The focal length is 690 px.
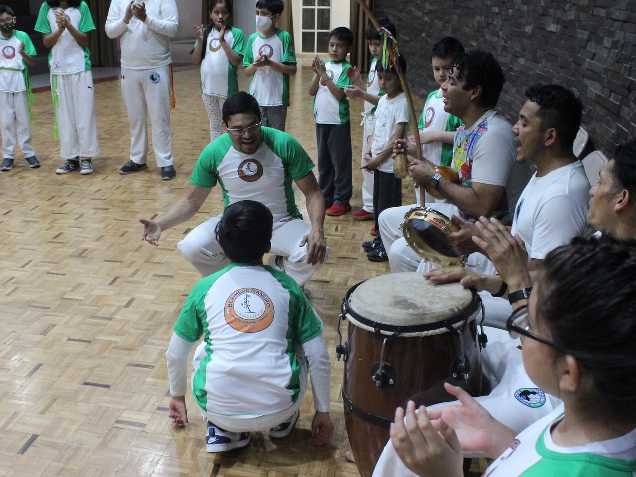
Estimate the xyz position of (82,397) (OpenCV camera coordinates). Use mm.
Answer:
(-931, 627, 2671)

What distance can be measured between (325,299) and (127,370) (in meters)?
1.13

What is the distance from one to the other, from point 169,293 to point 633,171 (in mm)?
2376

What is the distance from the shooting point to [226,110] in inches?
124

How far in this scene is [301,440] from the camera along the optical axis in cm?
249

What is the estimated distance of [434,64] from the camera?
3.42 meters

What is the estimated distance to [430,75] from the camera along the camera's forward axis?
8.93m

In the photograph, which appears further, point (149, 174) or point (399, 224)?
point (149, 174)

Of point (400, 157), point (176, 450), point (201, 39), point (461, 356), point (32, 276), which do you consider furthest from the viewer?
point (201, 39)

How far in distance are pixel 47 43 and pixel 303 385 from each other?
422 cm

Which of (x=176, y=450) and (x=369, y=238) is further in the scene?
(x=369, y=238)

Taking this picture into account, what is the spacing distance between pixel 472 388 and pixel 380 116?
2360 millimetres

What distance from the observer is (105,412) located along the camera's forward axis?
258 cm

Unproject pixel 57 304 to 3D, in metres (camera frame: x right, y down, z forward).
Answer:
(-1.32, 0.34, 3.42)

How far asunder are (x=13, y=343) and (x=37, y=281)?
686 millimetres

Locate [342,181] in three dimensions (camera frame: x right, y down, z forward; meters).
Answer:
(0.16, -0.40, 4.75)

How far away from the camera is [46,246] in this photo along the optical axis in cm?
416

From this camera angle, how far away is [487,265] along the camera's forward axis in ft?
9.35

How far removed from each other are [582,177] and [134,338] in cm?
200

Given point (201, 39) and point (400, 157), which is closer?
point (400, 157)

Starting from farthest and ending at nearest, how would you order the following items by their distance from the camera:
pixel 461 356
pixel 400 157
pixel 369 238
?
pixel 369 238 → pixel 400 157 → pixel 461 356

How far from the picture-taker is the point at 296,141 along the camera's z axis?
3.17m

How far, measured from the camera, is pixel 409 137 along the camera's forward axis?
165 inches
